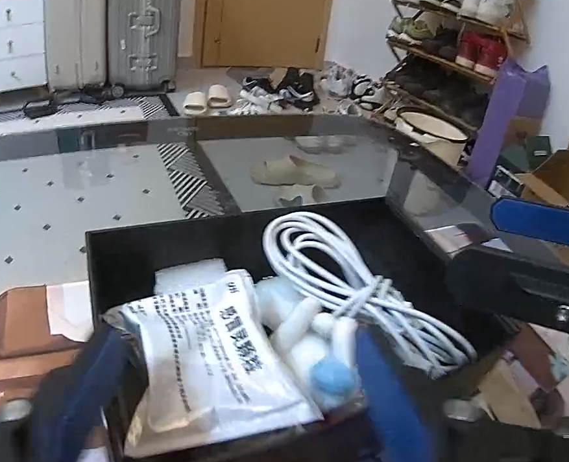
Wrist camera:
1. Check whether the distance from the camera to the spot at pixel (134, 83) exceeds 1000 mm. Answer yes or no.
Yes
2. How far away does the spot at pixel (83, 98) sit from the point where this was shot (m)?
1.664
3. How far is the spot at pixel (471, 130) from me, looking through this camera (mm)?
1445
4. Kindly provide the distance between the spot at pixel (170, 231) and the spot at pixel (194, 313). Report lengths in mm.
44
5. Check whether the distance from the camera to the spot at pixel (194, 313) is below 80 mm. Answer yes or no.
No
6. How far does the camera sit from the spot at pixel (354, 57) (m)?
2.383
